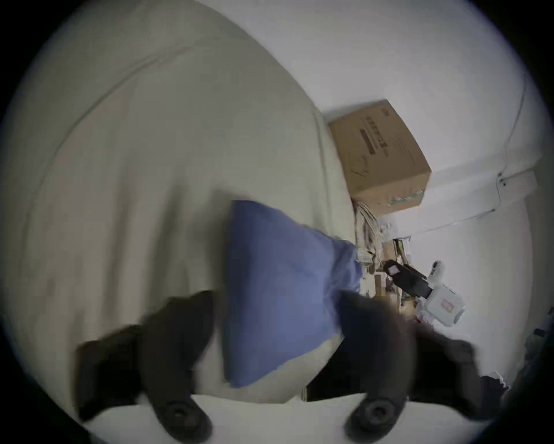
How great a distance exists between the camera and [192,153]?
142 millimetres

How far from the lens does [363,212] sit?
2.627 ft

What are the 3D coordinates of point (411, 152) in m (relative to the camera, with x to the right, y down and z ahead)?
(0.727, -0.382, 0.643)

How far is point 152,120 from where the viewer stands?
0.108m

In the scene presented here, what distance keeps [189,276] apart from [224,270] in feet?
0.119

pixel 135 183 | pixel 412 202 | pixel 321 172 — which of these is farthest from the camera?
pixel 412 202

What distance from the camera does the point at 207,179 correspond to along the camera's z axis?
0.153 m

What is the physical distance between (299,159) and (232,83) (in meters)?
0.218

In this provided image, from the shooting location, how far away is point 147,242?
0.095m

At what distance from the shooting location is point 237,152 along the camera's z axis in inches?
7.73

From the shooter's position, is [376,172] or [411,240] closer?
[376,172]

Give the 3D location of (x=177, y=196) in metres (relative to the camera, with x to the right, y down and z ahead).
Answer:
(-0.086, -0.023, 0.123)

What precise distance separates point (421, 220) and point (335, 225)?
2.864 meters

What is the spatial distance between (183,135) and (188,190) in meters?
0.063

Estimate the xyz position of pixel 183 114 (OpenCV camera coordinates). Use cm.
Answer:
(-10.5, -12.1, 13.8)

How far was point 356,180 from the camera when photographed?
82.8 cm

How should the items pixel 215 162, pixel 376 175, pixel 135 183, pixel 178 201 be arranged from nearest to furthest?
1. pixel 135 183
2. pixel 178 201
3. pixel 215 162
4. pixel 376 175

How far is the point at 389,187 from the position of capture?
0.744 metres

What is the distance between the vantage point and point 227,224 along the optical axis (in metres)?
0.161

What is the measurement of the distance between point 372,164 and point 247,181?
2.817 ft

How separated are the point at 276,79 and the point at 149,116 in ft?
1.708

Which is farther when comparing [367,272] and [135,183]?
[367,272]

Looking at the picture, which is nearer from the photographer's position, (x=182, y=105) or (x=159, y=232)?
(x=159, y=232)
